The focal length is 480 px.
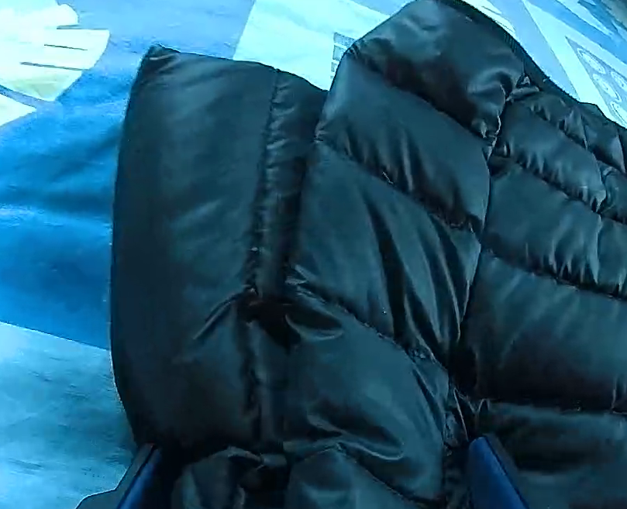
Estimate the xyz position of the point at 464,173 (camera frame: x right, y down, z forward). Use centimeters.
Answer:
(4.0, -2.2, 12.1)

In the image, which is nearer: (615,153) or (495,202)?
(495,202)

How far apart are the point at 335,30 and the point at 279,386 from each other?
201mm

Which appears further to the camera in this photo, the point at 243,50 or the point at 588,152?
the point at 243,50

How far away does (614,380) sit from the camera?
4.07 inches

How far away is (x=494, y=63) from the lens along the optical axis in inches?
5.58

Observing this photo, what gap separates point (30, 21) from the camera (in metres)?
0.166

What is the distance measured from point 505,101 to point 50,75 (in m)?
0.163

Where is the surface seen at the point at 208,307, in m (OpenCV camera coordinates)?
(-0.022, 0.011, 0.097)

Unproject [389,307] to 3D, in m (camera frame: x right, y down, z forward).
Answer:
(0.017, 0.011, 0.103)

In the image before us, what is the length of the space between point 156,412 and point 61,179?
8.3cm

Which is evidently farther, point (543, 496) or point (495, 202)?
point (495, 202)

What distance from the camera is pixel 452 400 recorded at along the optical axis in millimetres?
104

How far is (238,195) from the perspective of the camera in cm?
10.9

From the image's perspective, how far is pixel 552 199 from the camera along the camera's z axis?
0.420 feet

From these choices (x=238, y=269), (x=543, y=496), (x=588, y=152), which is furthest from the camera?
(x=588, y=152)

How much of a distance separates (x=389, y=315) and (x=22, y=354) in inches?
3.65

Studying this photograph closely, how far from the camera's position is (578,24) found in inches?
18.81

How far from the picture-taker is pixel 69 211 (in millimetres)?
128

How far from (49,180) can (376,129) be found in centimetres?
9.8

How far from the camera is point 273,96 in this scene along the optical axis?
0.126 m

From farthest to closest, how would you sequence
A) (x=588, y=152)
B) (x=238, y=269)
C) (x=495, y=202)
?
(x=588, y=152) > (x=495, y=202) > (x=238, y=269)

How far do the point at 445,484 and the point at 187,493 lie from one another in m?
0.056
